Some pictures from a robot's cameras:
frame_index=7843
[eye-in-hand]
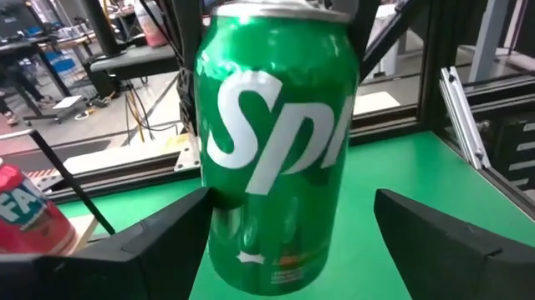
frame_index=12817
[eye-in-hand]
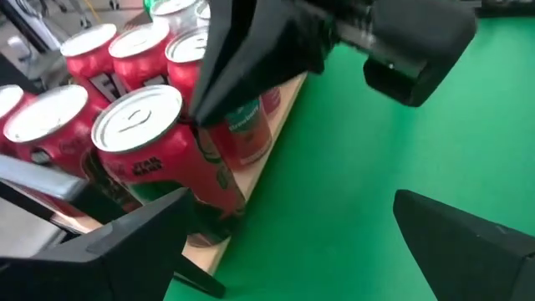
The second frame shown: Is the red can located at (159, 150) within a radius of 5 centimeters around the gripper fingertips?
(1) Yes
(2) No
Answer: 2
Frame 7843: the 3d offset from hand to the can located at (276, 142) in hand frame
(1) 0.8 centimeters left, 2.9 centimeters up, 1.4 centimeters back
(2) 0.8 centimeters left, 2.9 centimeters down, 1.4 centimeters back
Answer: 1
